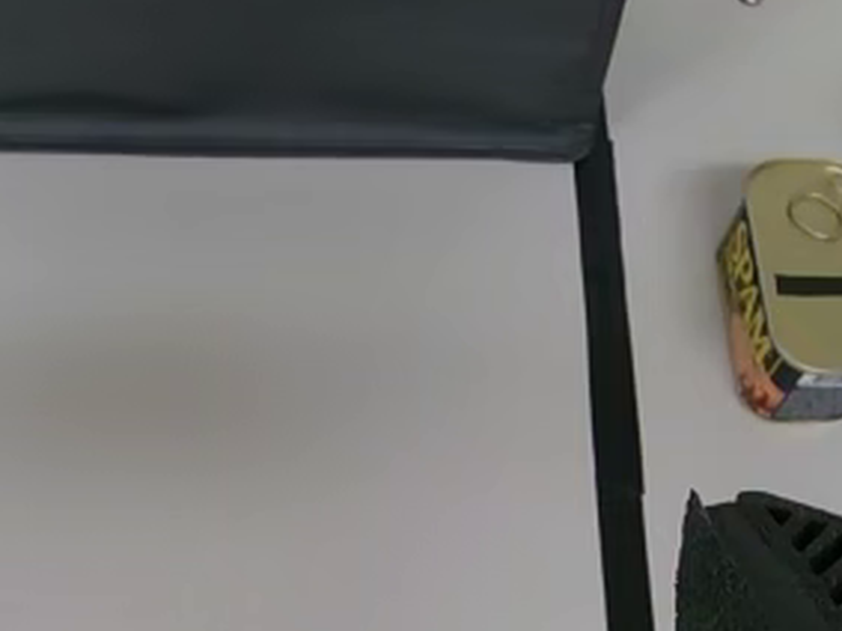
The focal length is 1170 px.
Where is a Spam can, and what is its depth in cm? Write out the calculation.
Position in the image: (807, 263)
Opposite edges: (795, 161), (832, 418)
Apparent size = √((832 - 795)² + (418 - 161)²) = 260 px
True size ≈ 10.9 cm
Depth = focal length · true size / apparent size = 1170 · 10.9 / 260 = 49.0 cm
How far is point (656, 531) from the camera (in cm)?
46.9
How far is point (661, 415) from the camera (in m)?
0.491
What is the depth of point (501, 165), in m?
0.546
